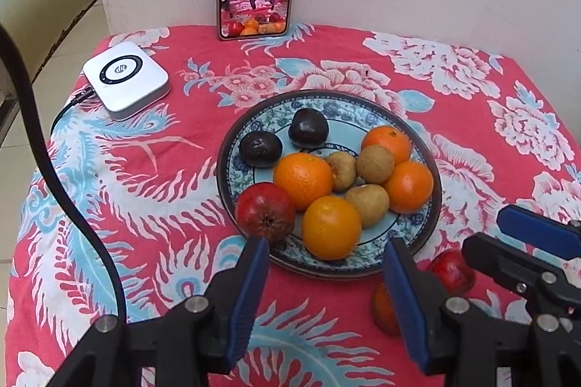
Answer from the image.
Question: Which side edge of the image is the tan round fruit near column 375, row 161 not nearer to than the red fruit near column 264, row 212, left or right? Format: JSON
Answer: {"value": "left"}

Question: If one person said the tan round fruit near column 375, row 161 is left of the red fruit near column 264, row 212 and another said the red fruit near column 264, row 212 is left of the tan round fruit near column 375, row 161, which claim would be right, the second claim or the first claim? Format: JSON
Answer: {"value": "the second claim"}

